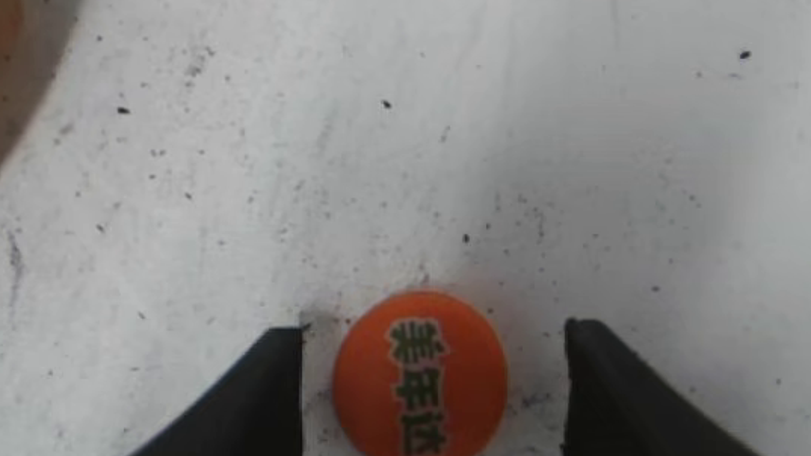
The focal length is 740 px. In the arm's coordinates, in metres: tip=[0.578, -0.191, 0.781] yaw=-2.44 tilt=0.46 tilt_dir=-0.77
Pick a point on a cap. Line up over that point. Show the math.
Cap: at (419, 381)
Spot straight below the gripper: (434, 385)
Gap right in the picture ≈ -0.003 m
Gap up in the picture ≈ 0.001 m
Picture right, in the arm's axes = (cos(yaw), sin(yaw)) = (cos(-2.44), sin(-2.44)) = (-0.764, -0.645)
Picture up, in the arm's axes = (-sin(yaw), cos(yaw)) = (0.645, -0.764)
Move = gap right × picture right + gap up × picture up = -0.003 × (-0.764, -0.645) + 0.001 × (0.645, -0.764) = (0.003, 0.001) m
New position = tip + move = (0.578, -0.191) + (0.003, 0.001) = (0.581, -0.190) m
Distance to move = √(0.003² + 0.001²) = 0.003 m
Lined up already (within 0.02 m)? 0.003 < 0.02, so yes
